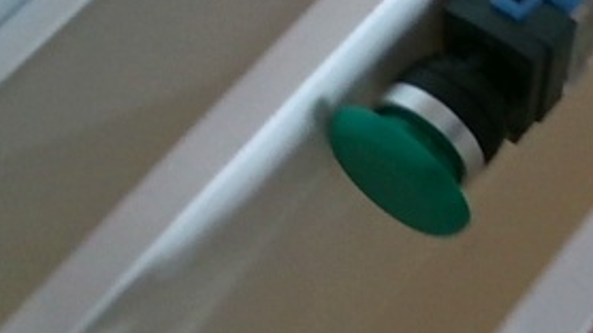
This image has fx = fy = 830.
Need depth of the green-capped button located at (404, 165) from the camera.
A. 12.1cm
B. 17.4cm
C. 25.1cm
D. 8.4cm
B
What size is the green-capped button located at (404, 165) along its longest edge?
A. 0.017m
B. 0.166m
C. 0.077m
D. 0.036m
D
